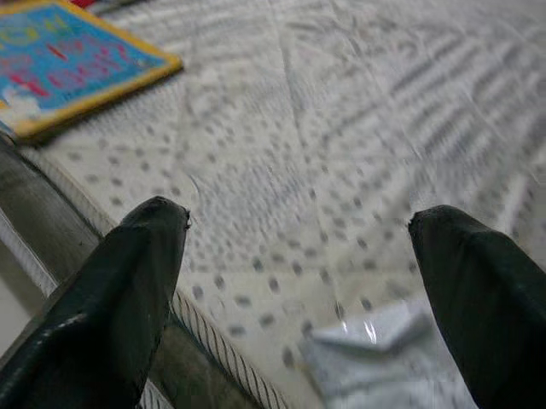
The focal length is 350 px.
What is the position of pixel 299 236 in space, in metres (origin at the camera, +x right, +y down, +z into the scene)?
(0.017, 0.022, 0.224)

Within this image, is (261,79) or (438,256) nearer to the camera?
(438,256)

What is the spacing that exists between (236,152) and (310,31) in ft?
0.880

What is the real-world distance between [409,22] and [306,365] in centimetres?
53.1

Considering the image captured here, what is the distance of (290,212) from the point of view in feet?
0.776

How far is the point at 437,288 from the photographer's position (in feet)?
0.290

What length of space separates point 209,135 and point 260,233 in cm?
10.5

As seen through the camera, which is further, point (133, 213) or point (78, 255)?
point (78, 255)

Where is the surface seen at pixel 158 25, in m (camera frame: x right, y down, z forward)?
(-0.137, -0.210, 0.408)

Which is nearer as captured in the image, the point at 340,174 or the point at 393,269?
the point at 393,269

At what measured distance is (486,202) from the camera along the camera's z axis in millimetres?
268

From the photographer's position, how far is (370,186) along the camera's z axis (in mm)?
264

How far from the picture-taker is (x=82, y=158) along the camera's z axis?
248 mm

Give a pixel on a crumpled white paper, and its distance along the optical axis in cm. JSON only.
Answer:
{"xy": [375, 348], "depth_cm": 15.8}

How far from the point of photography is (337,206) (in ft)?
0.805

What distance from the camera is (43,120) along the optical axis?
0.253 meters

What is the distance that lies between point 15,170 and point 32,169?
14 millimetres

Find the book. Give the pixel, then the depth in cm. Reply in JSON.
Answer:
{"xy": [68, 60], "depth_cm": 31.4}

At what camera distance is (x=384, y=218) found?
9.57 inches
